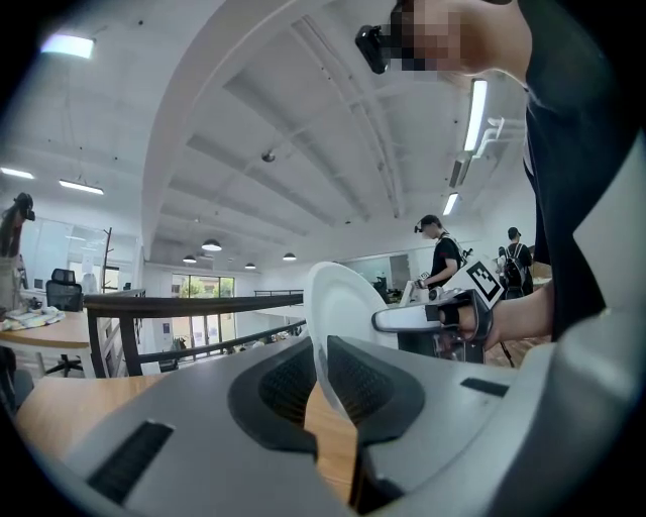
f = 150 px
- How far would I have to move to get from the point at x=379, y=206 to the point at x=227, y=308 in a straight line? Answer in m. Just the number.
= 5.510
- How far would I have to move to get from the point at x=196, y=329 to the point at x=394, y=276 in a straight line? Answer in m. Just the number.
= 10.088
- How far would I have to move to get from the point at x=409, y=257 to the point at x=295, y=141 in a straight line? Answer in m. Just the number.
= 5.704
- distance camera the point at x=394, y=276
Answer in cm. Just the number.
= 632.9
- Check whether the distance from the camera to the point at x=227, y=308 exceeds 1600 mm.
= Nope.
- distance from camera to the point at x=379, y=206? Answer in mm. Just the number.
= 5101
